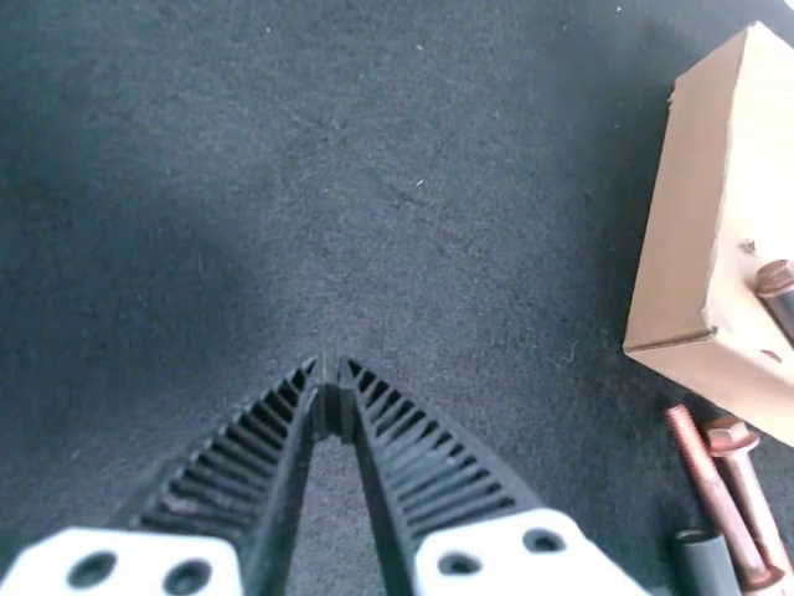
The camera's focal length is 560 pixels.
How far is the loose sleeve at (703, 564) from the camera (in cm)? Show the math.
Real size ≈ 1.6 cm
Endpoints: (680, 569), (731, 559)
Size in the image = √((731 − 680)² + (569 − 559)²) = 52 px
Distance = focal length × real size ÷ size in the image = 560 × 1.6 ÷ 52 = 17.2 cm
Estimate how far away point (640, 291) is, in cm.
22.0
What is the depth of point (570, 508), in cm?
18.4
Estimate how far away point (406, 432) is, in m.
0.10
